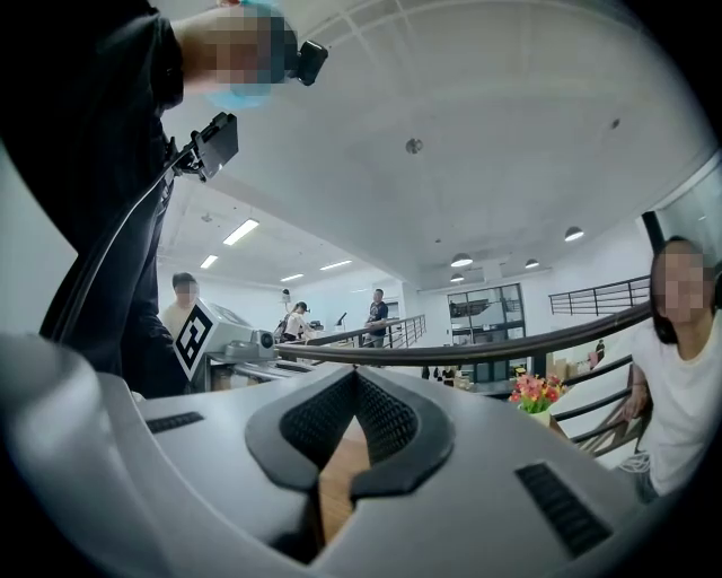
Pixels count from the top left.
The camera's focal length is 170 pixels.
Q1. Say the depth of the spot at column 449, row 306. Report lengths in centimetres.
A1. 659.5

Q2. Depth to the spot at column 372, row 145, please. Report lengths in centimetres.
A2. 203.6

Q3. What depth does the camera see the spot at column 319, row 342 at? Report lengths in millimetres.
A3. 1494

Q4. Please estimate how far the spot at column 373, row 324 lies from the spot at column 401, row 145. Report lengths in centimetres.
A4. 293.2

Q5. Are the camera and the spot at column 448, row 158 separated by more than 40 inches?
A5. yes

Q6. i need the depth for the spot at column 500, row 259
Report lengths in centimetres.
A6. 537.0

